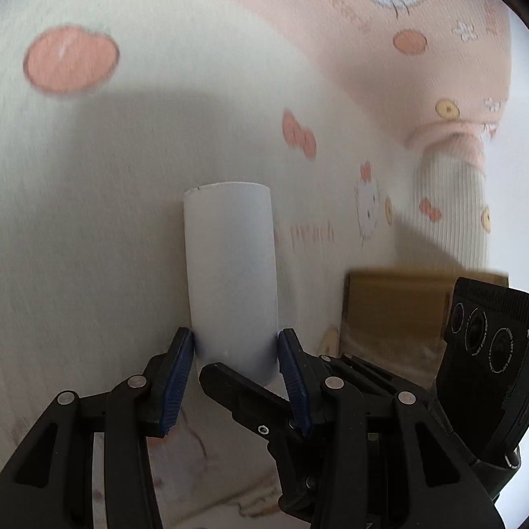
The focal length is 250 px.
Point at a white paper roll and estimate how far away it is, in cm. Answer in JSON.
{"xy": [229, 228], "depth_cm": 10.3}
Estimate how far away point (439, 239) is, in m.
0.393
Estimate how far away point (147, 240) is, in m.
0.114
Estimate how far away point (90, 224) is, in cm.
9.3
